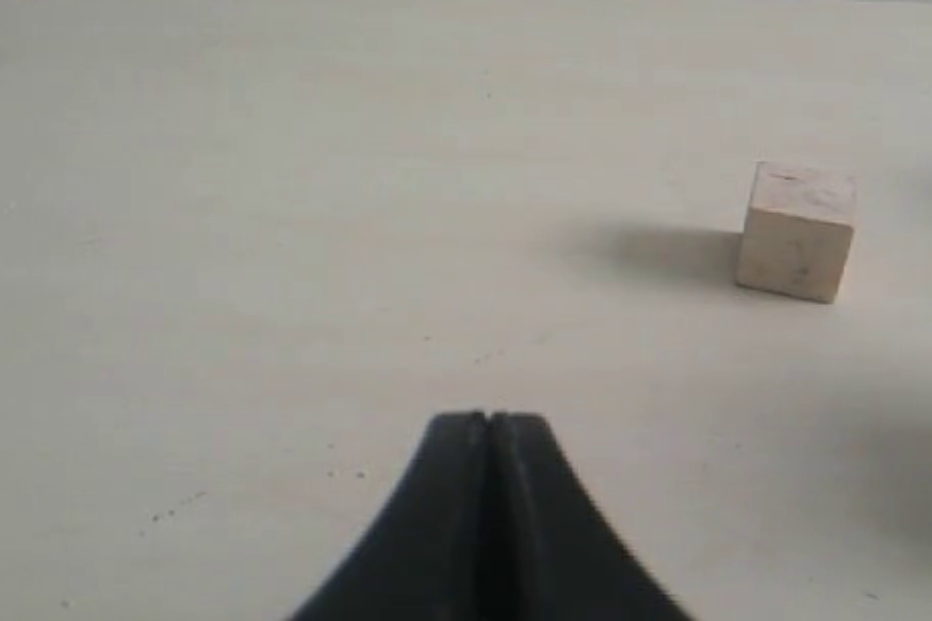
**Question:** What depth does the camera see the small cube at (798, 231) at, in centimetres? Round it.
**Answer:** 40

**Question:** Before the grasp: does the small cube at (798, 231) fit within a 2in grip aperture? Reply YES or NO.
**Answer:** YES

